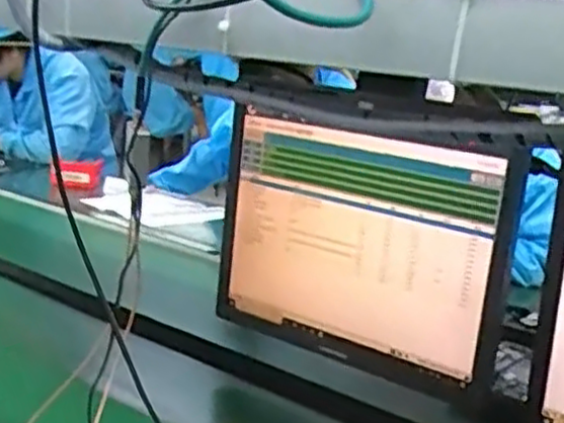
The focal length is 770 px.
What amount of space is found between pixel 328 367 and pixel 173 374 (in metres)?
0.185

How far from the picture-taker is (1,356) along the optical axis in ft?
3.201

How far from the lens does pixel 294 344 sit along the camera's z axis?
35.32 inches

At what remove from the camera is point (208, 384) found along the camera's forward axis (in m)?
0.921

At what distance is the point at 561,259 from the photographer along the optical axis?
692 millimetres

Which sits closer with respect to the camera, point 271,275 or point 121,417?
point 121,417

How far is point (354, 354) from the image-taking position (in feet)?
2.876

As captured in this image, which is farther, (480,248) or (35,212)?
(35,212)

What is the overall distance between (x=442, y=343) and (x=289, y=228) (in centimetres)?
21.9

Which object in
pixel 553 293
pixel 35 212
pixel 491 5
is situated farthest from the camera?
pixel 35 212

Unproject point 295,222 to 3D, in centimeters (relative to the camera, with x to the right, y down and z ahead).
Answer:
(1.5, 1.2, 88.2)

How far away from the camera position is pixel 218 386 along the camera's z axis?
36.46 inches

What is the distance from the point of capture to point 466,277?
0.774m

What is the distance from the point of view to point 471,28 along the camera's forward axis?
1.375 feet

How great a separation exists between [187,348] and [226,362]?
0.177 feet

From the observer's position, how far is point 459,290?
0.784m

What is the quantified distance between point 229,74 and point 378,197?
327mm

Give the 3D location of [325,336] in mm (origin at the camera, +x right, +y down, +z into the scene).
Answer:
(50, 144, 883)

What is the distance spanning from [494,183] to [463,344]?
167mm

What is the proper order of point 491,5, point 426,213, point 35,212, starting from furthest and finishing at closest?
point 35,212 → point 426,213 → point 491,5

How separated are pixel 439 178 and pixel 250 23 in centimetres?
35.0

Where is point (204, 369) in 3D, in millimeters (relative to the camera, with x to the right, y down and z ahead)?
(-94, 190, 920)

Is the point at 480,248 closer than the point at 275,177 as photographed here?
Yes
